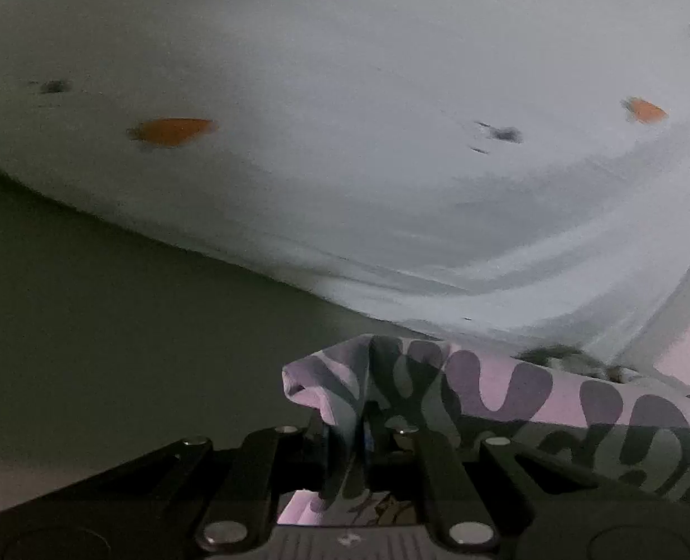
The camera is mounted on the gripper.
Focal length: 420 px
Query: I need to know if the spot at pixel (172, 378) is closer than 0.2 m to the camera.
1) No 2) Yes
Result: 1
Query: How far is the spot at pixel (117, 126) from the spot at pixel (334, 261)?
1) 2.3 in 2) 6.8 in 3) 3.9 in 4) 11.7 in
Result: 4
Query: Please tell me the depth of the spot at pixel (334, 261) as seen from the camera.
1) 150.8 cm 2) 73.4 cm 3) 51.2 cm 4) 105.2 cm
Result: 3
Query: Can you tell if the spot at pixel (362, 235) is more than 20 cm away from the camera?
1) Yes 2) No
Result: 1
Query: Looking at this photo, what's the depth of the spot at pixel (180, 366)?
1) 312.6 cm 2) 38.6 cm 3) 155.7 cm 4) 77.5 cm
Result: 2
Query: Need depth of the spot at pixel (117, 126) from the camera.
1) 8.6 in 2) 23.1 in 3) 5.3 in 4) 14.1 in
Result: 4
